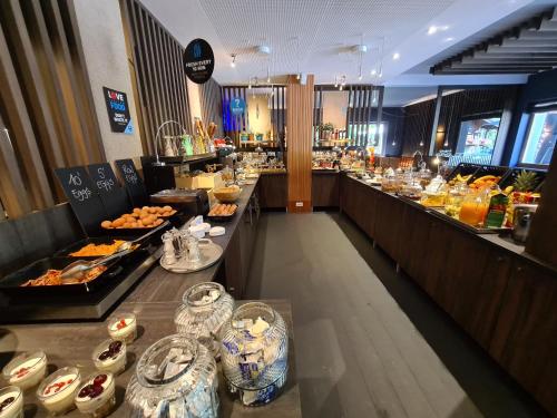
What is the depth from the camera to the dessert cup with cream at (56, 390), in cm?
59.5
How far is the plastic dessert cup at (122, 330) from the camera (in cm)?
82.3
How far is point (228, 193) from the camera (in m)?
2.51
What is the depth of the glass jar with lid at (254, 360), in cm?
62.4
